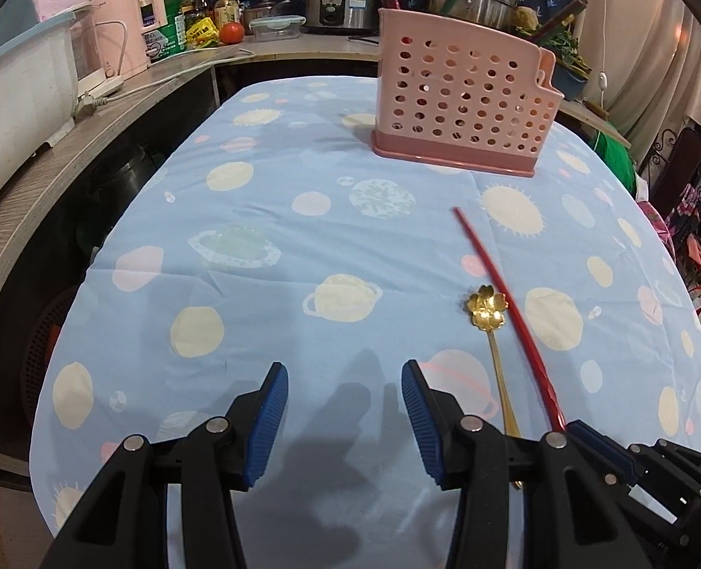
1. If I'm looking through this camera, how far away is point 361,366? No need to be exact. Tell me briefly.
The camera sees point 361,366 at a depth of 149 mm.
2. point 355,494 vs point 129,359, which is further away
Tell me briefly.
For point 355,494 versus point 129,359, the deeper object is point 129,359.
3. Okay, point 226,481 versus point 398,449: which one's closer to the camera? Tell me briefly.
Of point 226,481 and point 398,449, the lower depth value goes to point 226,481.
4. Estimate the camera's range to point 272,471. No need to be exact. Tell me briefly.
Looking through the camera, point 272,471 is about 115 mm away.
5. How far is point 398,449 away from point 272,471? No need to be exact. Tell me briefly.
The real-world distance between point 398,449 and point 272,471 is approximately 61 mm.
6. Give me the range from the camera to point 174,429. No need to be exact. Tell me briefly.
From where the picture was taken, point 174,429 is about 121 mm away.
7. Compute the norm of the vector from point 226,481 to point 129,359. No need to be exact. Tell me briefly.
The 3D distance between point 226,481 and point 129,359 comes to 130 mm.
